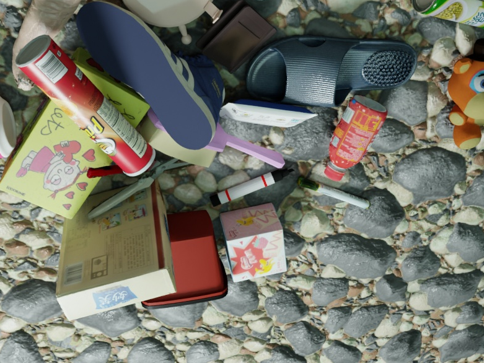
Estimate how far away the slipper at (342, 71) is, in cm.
82.4
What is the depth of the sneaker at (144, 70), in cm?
76.4
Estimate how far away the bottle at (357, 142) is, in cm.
89.8
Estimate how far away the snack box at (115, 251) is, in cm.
83.5
